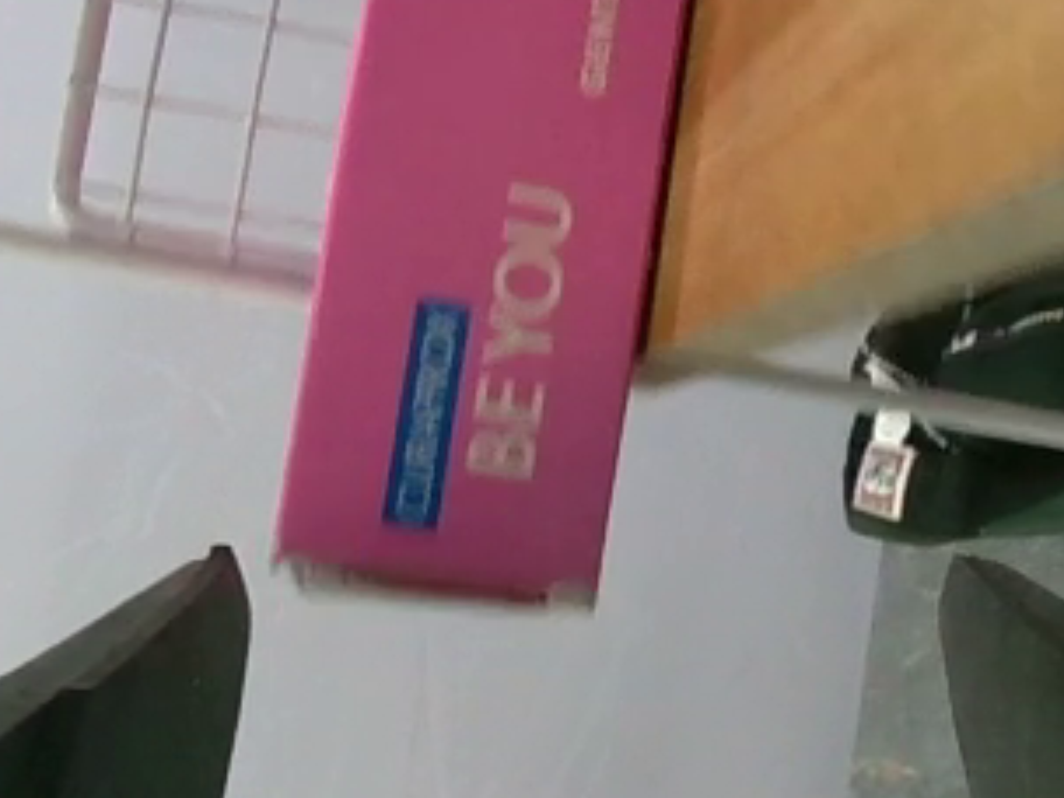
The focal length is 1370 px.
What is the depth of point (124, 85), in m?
0.675
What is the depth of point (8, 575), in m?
0.664
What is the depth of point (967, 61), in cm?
7.3
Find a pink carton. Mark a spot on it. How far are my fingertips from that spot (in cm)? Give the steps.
Where the fingertips would meet: pixel (595, 590), depth ≈ 14.9 cm
Pink carton: pixel (498, 183), depth ≈ 13.6 cm
Forward = object depth - fingertip depth = 13.6 - 14.9 = -1.3 cm
Right of the fingertips ≈ -0.9 cm
Down from the fingertips ≈ -4.2 cm
Straight-line distance = √(forward² + right² + down²) = √((-1.3)² + (-0.9)² + (-4.2)²) = 4.5 cm
